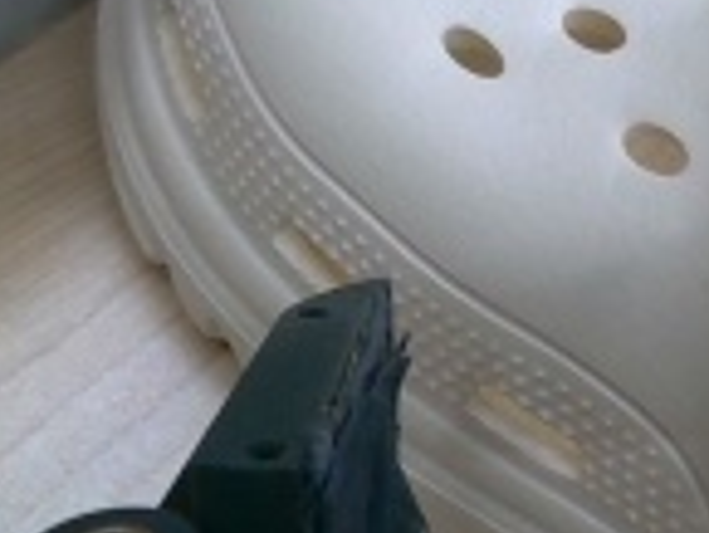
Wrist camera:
From where the picture was taken, point (46, 432) is about 17.1 cm away.
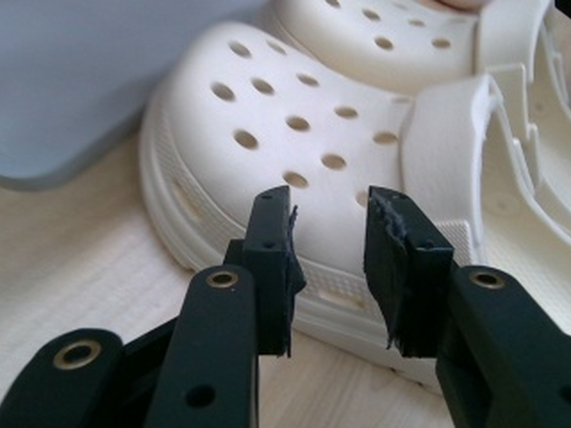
From where the picture was taken, point (539, 211) is about 16.5 cm away.
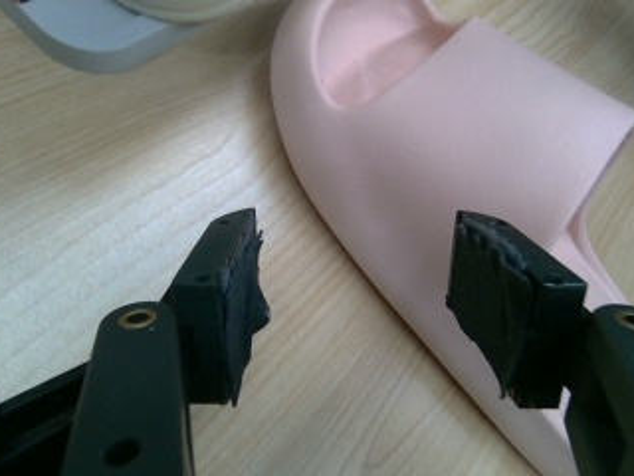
From where the picture was taken, point (242, 80) is about 18.8 cm away.
